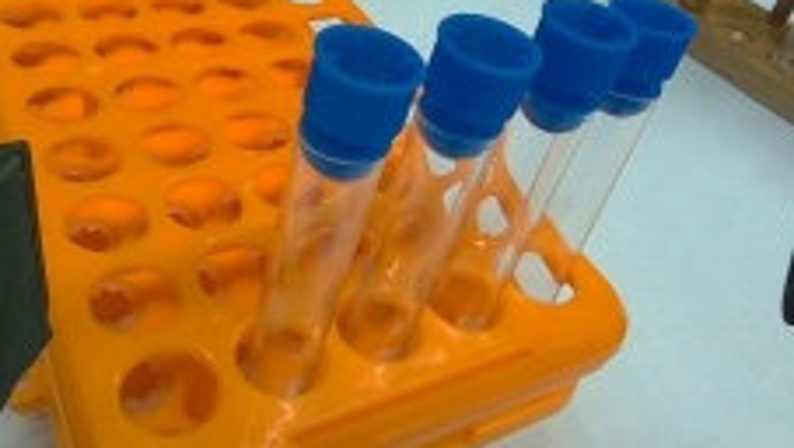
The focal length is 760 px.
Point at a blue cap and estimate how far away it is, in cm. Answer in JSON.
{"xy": [484, 57], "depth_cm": 11.7}
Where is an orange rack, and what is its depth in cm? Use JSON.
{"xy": [145, 1], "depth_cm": 24.4}
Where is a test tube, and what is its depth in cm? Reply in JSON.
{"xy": [365, 75], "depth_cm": 11.1}
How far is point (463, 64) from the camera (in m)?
0.111
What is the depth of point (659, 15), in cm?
14.5
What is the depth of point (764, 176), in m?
0.316
